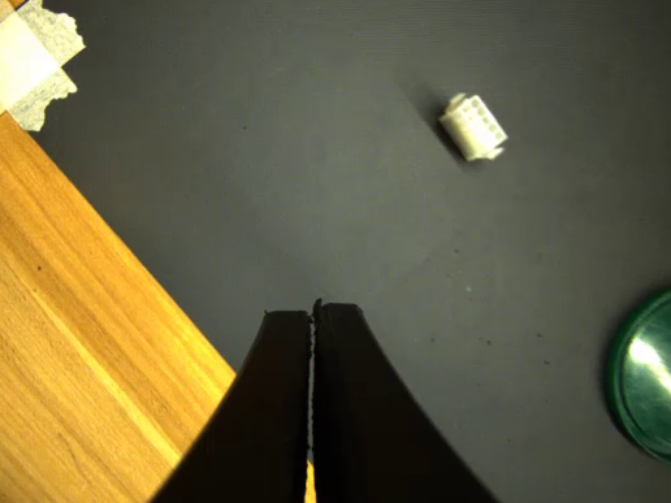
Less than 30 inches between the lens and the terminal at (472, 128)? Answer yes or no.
Yes.
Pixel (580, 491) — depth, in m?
0.348 metres.
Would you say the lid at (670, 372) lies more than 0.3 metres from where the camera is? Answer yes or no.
Yes.
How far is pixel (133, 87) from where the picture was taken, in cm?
31.3 centimetres.
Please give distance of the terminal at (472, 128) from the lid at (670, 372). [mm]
145 millimetres.
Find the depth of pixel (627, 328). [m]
0.347 metres.
